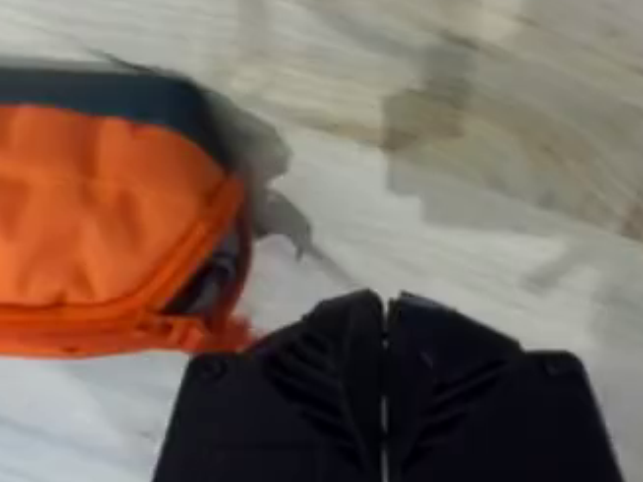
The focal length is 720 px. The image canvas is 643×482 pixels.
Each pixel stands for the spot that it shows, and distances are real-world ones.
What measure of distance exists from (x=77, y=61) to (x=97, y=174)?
2.31 inches

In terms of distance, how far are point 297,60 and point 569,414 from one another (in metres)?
0.157

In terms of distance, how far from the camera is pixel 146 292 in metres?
0.220

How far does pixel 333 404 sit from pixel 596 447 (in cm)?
4.8

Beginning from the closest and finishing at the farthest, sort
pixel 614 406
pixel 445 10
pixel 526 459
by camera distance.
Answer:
pixel 526 459, pixel 445 10, pixel 614 406

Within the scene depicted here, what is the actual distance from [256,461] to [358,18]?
0.503 ft

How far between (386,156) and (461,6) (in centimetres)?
5.8

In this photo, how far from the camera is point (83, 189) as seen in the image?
0.225 m

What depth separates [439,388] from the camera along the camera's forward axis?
0.138 meters

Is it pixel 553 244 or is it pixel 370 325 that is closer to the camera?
pixel 370 325

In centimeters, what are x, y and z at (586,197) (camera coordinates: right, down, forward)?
(9.2, -1.5, 24.4)

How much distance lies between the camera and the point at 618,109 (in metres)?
0.223

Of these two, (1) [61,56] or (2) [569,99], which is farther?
(1) [61,56]

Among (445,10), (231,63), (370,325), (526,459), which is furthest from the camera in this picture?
(231,63)

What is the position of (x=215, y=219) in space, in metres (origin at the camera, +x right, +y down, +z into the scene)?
(-0.033, -0.007, 0.227)

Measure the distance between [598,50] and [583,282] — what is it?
90mm

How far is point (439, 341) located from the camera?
0.506 ft

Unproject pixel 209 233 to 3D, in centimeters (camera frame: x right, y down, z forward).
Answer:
(-3.4, -0.2, 22.5)

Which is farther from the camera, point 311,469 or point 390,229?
point 390,229

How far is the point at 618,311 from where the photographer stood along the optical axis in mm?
268

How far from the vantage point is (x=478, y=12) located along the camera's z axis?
0.218m

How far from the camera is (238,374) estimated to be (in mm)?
143

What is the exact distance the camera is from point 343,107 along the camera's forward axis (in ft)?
0.812
